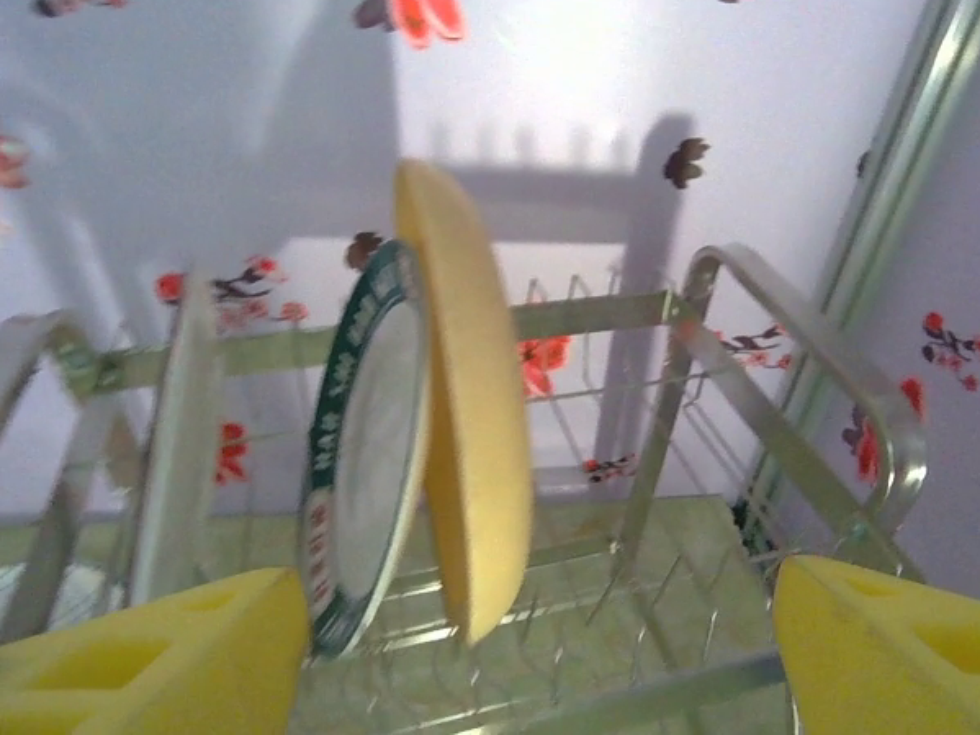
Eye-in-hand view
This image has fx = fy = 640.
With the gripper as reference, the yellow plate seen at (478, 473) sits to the left.
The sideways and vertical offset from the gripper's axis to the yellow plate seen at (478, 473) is 16 mm to the left and 39 mm down.
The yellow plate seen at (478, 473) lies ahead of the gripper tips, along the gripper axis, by 82 mm.
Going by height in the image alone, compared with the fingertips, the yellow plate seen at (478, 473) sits higher.
